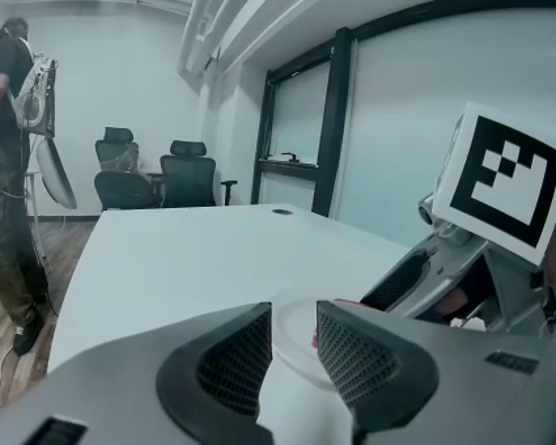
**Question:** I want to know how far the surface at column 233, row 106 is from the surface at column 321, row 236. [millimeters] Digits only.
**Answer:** 1629

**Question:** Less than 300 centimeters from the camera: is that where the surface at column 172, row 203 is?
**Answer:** yes

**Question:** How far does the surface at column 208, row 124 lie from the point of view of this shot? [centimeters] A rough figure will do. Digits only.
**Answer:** 206

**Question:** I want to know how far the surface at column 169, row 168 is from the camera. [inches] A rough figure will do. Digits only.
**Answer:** 66

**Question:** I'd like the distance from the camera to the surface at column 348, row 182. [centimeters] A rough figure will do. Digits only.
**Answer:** 105

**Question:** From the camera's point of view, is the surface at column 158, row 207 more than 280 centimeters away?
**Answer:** no

